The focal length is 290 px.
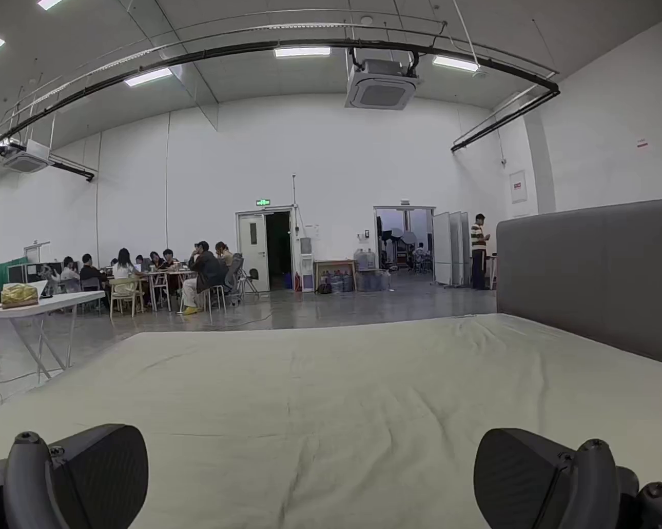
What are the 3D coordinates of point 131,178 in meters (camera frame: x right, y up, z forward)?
(-5.604, 2.573, 6.804)

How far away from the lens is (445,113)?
7.593 m

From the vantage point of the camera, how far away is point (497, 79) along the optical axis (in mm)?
5958

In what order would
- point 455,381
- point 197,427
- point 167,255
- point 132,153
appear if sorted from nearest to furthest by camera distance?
point 197,427
point 455,381
point 167,255
point 132,153

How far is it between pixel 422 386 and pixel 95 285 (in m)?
5.966

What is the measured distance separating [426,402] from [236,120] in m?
8.245

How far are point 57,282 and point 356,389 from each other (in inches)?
277.06

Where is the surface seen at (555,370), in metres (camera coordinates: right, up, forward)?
(0.648, -0.286, 0.639)

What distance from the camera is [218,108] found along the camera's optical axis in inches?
275.90

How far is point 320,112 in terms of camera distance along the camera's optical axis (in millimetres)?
7293

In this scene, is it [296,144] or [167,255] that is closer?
[167,255]

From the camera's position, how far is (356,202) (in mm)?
7465

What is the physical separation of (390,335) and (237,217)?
22.229 ft

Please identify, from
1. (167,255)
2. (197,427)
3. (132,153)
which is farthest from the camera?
(132,153)

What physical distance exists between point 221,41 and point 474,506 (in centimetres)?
676.8

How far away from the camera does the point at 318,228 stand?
7.366 meters

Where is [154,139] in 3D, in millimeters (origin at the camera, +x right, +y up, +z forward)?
(-4946, 3699, 6857)

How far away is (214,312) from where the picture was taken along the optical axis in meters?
4.745

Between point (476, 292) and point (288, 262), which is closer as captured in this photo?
point (476, 292)

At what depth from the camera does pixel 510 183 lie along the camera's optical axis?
24.593 ft

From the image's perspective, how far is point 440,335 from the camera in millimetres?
1125

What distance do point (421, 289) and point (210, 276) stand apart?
15.258 feet

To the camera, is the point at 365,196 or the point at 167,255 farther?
the point at 365,196
